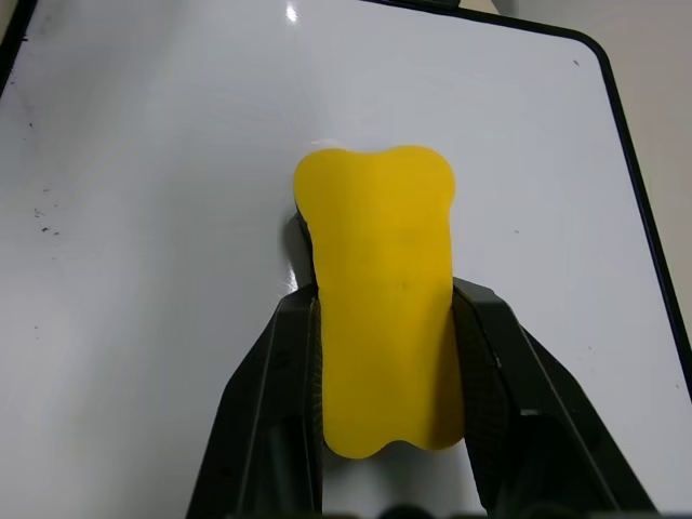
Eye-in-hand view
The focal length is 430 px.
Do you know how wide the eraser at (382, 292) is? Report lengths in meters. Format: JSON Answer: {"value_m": 0.027}
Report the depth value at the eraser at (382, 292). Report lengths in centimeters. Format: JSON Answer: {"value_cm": 8.8}
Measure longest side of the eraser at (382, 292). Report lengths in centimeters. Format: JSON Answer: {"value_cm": 6.2}
